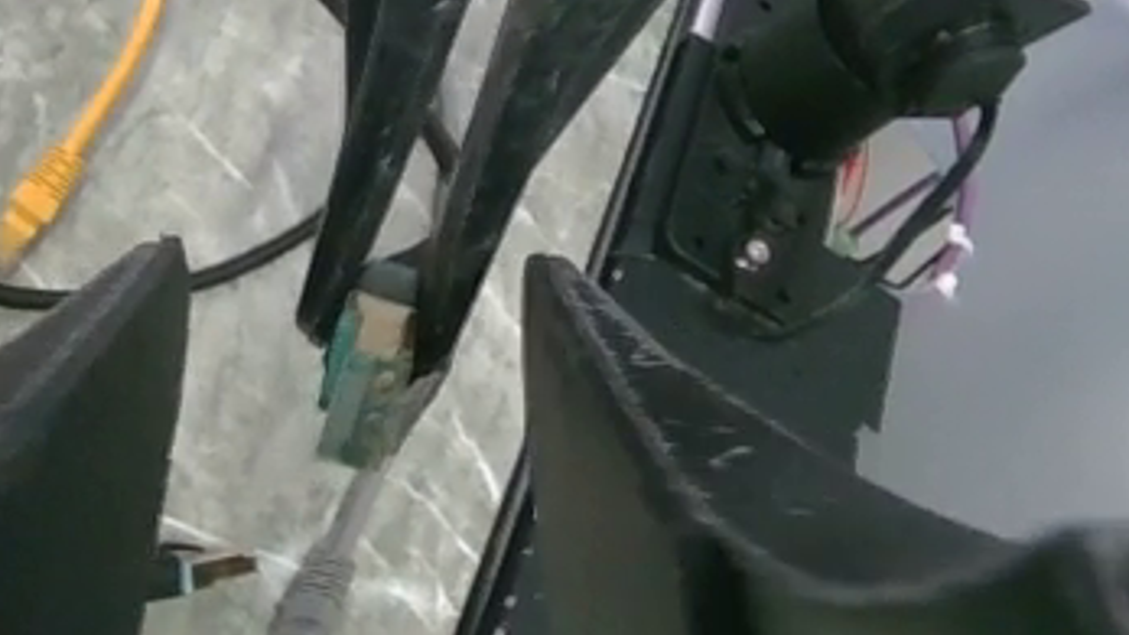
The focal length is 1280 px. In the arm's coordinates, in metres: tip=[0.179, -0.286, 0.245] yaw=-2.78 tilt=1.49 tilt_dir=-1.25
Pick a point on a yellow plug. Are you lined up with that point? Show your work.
Yellow plug: pixel (40, 193)
Going straight down, the gripper lands at: (351, 280)
Error right in the image ≈ -0.016 m
Error up in the image ≈ 0.127 m
Image right, in the arm's axes = (cos(yaw), sin(yaw)) = (cos(-2.78), sin(-2.78)) = (-0.935, -0.354)
Image up, in the arm's axes = (-sin(yaw), cos(yaw)) = (0.354, -0.935)
Move = error right * image right + error up * image up = -0.016 * (-0.935, -0.354) + 0.127 * (0.354, -0.935) = (0.060, -0.113) m
Target = tip + move = (0.179, -0.286) + (0.060, -0.113) = (0.239, -0.399) m
Distance to move = sqrt(0.060^2 + (-0.113)^2) = 0.128 m
Lined up (within 0.02 m)? 0.128 >= 0.02, so no
